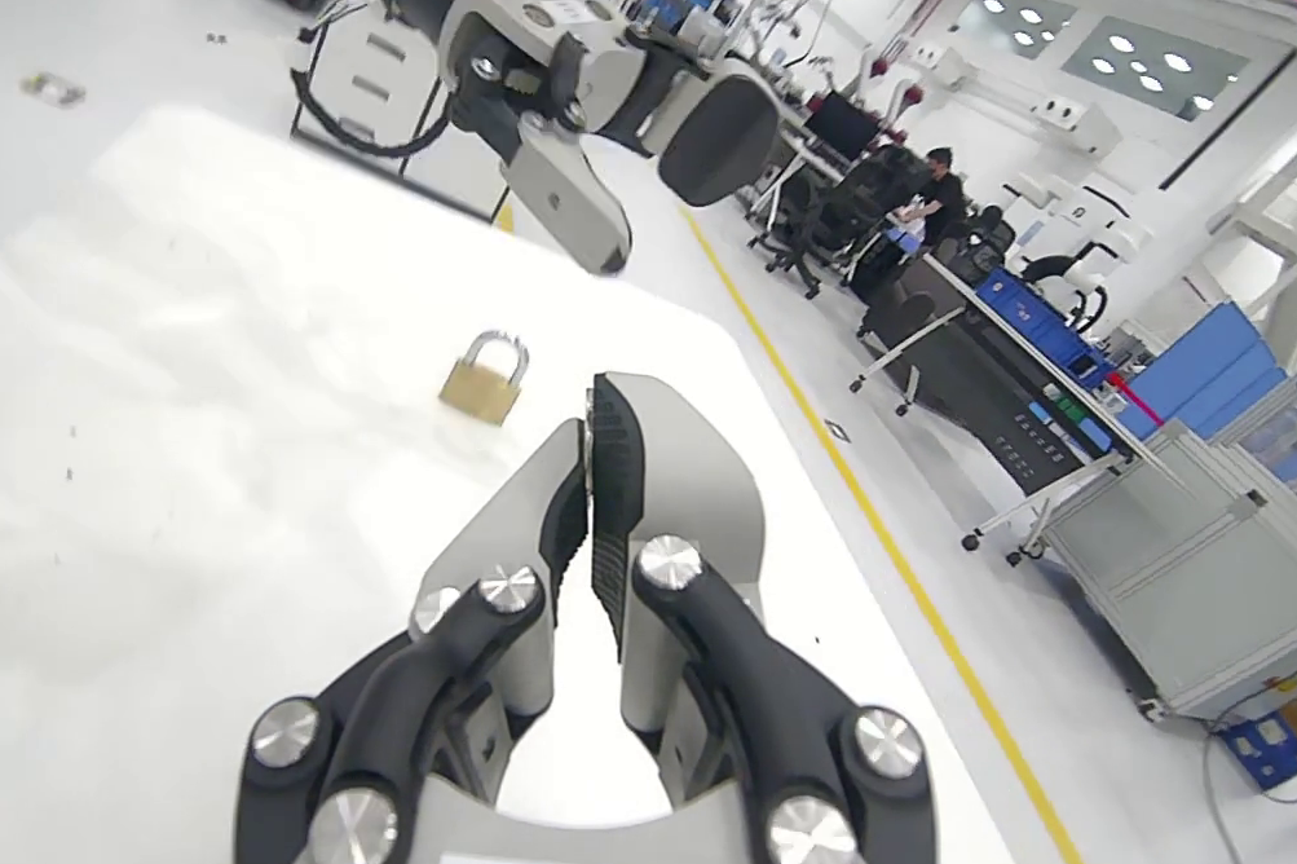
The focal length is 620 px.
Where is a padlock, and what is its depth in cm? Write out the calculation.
Pixel: (488, 377)
Edge pixels: (458, 359), (520, 391)
Size in the image = √((520 − 458)² + (391 − 359)²) = 70 px
Real size ≈ 4.3 cm
Distance = focal length × real size ÷ size in the image = 620 × 4.3 ÷ 70 = 38.1 cm
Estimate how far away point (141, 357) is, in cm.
30.6
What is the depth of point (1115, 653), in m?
2.636
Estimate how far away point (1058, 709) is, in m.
2.019
